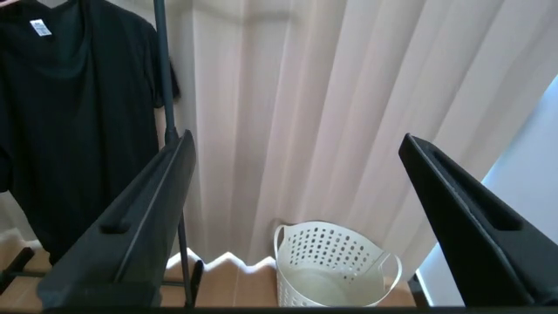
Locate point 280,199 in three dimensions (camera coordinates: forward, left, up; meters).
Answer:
(1.045, -0.013, -0.153)

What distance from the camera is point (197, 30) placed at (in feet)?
2.354

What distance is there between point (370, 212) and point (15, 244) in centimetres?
145.0

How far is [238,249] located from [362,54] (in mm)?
915

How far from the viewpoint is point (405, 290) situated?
1.277 m

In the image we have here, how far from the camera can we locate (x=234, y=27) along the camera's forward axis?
2.424 ft

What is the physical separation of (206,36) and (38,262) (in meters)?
1.184

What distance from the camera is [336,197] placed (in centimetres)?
103.4

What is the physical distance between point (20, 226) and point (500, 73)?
1.771 meters

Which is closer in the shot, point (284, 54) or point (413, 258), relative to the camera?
point (284, 54)

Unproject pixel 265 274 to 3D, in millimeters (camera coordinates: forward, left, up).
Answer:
(1238, 50, -512)

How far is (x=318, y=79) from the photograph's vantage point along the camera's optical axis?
2.589 ft

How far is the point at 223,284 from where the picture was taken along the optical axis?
47.08 inches

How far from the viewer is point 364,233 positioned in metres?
1.124

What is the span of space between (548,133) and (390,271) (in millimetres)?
644

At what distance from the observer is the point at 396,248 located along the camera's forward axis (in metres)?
1.157

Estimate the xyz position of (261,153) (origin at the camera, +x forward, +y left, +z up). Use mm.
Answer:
(927, 49, 13)

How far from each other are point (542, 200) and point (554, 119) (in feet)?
0.739

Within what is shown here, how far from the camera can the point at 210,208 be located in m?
1.103

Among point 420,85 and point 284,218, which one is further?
point 284,218

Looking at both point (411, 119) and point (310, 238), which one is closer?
point (411, 119)
